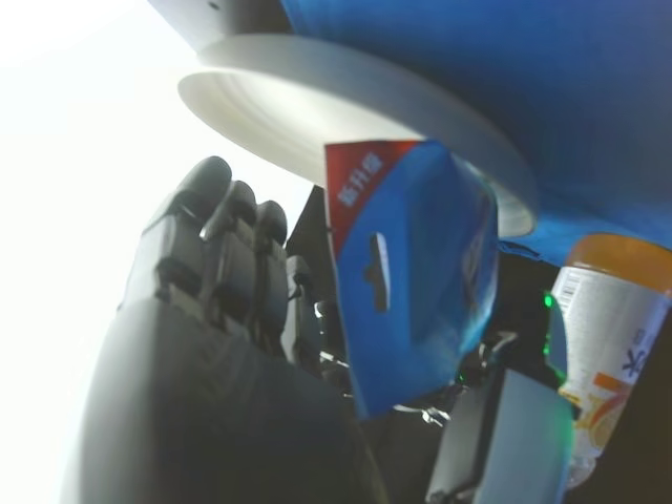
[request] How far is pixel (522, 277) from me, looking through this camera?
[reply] roughly 38.0 cm
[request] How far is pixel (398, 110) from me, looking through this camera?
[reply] roughly 9.0 cm
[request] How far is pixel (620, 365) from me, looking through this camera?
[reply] roughly 17.3 cm
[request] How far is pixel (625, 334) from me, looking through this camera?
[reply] roughly 17.2 cm
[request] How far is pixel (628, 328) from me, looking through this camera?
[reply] roughly 17.1 cm
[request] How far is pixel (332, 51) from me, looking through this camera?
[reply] roughly 8.9 cm
